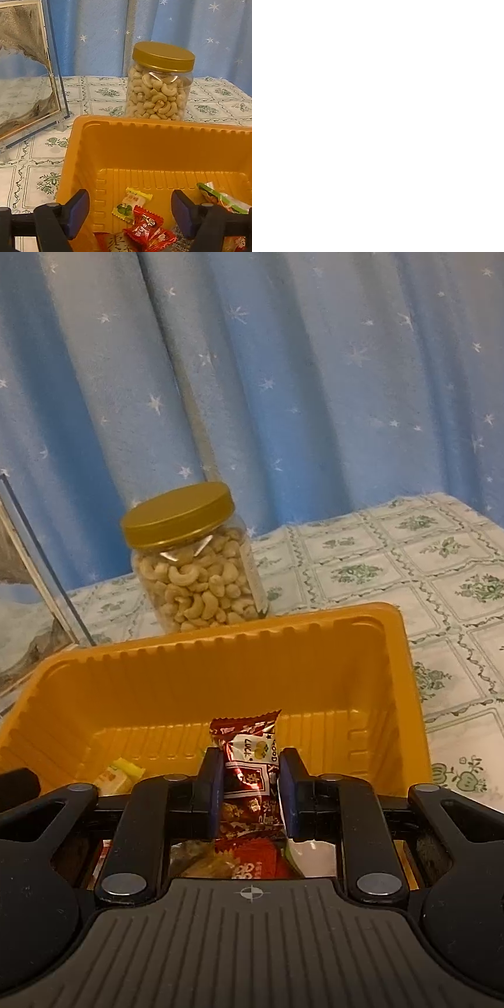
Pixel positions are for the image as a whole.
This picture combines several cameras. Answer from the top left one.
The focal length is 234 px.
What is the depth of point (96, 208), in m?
0.253
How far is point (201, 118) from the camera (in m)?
0.448
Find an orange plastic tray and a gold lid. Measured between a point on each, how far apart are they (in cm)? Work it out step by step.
Orange plastic tray: pixel (168, 140), depth ≈ 29.0 cm
Gold lid: pixel (163, 56), depth ≈ 30.3 cm
Difference across the image ≈ 11.3 cm
Depth difference = 30.3 − 29.0 = 1.3 cm
Total distance = √(difference across the image² + depth difference²) = √(11.3² + 1.3²) = 11.4 cm
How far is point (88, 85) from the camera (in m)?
0.525
